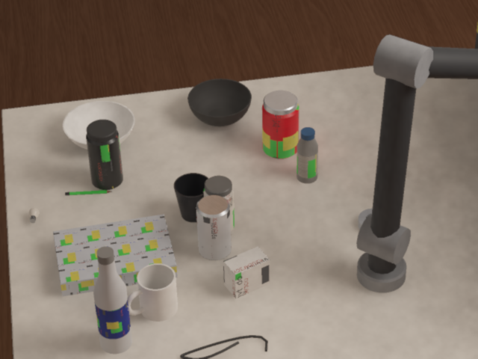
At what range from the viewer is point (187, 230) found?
103.63 inches

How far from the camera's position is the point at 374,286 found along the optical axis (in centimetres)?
247.1

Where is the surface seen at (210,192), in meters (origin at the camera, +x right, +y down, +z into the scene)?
(-0.056, 0.026, 2.546)

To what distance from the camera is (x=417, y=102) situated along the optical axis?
2.95 m

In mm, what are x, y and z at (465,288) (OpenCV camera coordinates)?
(439, 211, 2489)

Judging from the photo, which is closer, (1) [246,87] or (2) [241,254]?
(2) [241,254]

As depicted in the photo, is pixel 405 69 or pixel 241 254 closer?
pixel 405 69

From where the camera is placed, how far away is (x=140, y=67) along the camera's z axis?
4.28 metres

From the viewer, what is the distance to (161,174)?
9.089 feet

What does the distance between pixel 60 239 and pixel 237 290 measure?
37.9cm

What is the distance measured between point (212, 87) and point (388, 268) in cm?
70.3

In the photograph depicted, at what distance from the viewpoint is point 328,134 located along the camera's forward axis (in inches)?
112.78

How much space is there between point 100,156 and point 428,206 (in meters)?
0.69

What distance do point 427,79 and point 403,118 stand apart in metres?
0.78

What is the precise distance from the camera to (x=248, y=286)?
247.9 cm

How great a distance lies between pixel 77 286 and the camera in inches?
97.84

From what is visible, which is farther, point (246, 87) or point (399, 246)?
point (246, 87)
